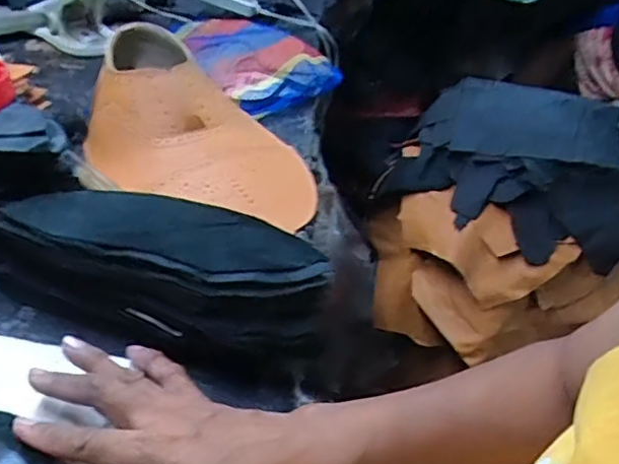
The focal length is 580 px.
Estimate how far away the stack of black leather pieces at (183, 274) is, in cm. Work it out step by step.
Edges: (0, 235), (322, 309)
Actual size ≈ 23.9 cm
Size in the image = sqrt((322 - 0)^2 + (309 - 235)^2) = 330 px
Distance from the camera = focal length * actual size / size in the image = 580 * 23.9 / 330 = 42.0 cm
